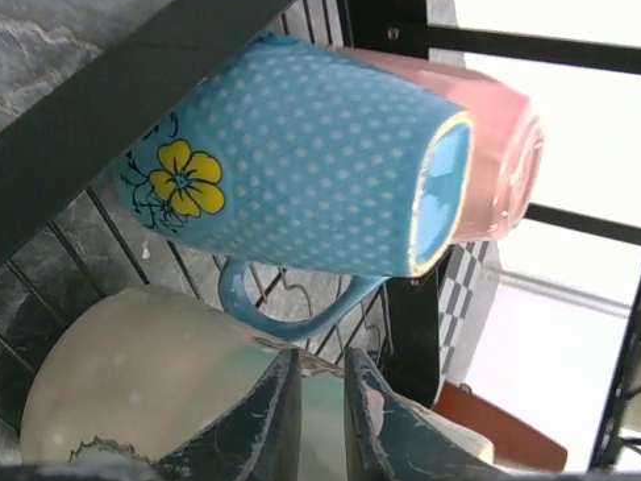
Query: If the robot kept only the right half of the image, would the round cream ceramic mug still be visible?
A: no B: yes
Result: A: no
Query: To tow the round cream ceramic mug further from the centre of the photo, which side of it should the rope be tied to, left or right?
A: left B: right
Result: A: left
